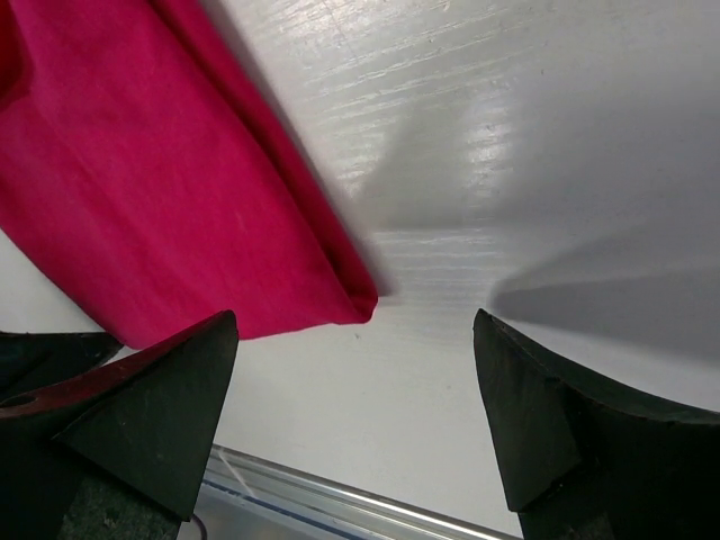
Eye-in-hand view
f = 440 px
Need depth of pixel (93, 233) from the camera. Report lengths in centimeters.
23.3cm.

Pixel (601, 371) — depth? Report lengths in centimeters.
14.6cm.

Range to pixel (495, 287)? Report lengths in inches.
5.8in.

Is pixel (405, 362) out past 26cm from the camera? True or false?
False.

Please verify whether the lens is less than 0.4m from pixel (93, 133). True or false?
True.

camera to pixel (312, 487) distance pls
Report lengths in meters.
0.325m.

